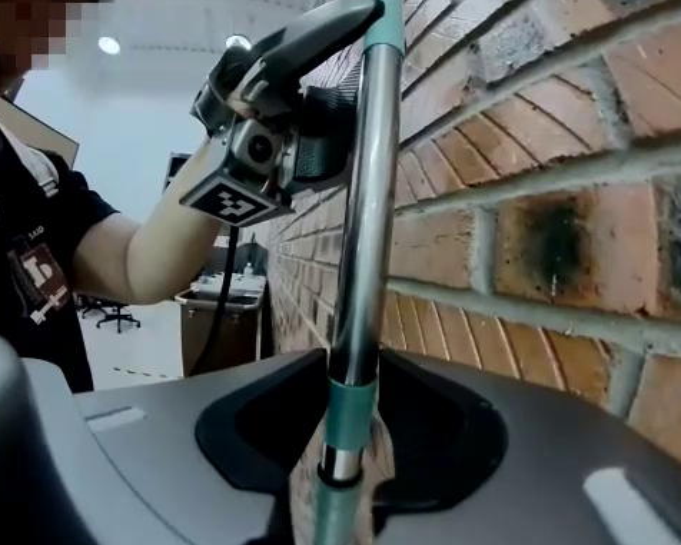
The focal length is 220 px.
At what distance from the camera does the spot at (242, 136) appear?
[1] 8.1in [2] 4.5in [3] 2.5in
2
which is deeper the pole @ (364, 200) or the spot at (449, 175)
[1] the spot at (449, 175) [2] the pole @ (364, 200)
1
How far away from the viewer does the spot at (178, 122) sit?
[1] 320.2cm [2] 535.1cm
1
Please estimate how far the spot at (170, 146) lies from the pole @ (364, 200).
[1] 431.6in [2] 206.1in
2
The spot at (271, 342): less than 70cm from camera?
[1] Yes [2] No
2
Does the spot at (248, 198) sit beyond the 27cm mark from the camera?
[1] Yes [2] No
2
